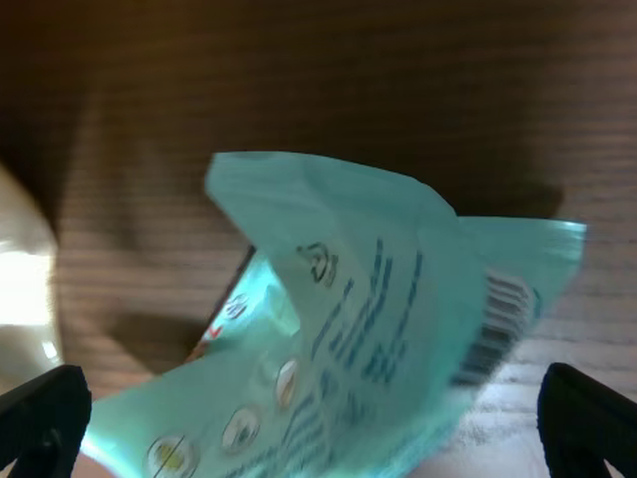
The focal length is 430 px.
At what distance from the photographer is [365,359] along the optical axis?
77 millimetres

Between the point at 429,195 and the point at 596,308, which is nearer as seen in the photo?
the point at 429,195

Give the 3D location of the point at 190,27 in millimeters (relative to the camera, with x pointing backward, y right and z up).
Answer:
(-102, -31, 51)

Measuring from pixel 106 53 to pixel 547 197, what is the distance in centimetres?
11.6

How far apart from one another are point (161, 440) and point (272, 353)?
3.6cm

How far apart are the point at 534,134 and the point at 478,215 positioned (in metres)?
0.02

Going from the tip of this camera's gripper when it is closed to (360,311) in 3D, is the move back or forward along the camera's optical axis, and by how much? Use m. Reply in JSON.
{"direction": "back", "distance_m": 0.017}

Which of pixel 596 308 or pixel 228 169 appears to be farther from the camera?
pixel 596 308

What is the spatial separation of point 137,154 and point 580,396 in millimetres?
115

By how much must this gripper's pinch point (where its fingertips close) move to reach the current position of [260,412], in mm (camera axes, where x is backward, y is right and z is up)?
(-5, -7, -7)

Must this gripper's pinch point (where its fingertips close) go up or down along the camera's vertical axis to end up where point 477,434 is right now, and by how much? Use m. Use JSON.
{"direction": "down", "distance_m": 0.027}

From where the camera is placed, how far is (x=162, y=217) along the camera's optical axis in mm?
120

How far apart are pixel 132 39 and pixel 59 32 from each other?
20mm

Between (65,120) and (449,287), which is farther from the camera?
(65,120)

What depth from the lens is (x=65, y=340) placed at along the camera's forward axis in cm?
13.8

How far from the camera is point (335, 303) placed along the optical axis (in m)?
0.08

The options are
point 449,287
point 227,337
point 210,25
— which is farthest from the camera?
point 227,337

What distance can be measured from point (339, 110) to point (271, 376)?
2.66 inches

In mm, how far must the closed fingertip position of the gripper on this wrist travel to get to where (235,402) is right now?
21

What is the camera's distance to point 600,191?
0.11m

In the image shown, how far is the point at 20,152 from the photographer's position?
0.12 m

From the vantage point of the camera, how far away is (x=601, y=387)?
85 millimetres

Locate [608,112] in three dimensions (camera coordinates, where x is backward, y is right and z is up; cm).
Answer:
(-10.2, 6.6, 2.9)

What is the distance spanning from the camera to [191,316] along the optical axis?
0.428 feet

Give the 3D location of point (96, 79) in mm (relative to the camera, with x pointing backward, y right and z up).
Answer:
(-108, -58, 42)

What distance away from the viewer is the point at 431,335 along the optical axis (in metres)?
0.08

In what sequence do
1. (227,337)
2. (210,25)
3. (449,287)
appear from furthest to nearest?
(227,337) > (210,25) > (449,287)
